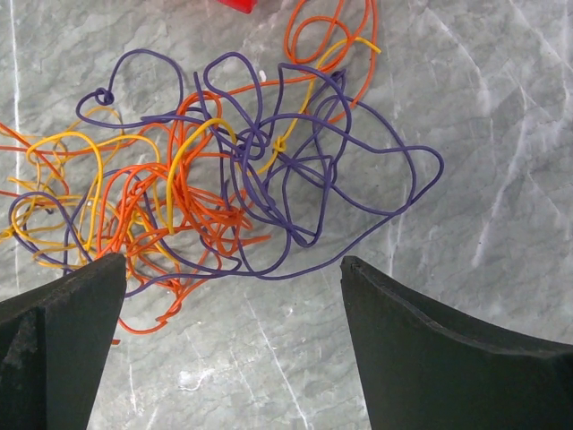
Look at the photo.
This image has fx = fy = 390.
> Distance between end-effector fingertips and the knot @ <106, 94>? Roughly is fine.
About 5in from the knot @ <106, 94>.
